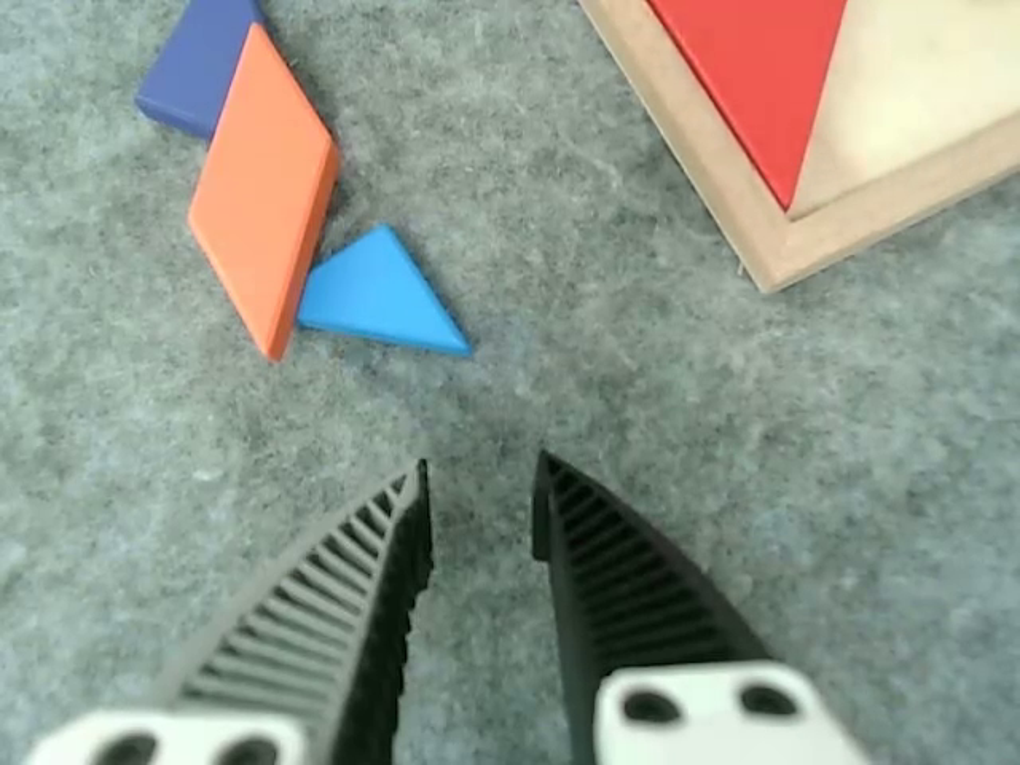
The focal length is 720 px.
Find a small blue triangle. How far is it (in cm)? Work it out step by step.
Position in the image: (378, 292)
Endpoints: (382, 340), (401, 243)
Size in pixels = √((401 − 382)² + (340 − 243)²) = 99 px
Actual size ≈ 2.1 cm
Distance from the camera = focal length × actual size / size in pixels = 720 × 2.1 / 99 = 15.3 cm
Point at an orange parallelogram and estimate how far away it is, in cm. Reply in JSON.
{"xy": [263, 184], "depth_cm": 14.7}
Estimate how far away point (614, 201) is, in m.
0.163
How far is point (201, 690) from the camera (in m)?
0.079
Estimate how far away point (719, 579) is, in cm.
14.3
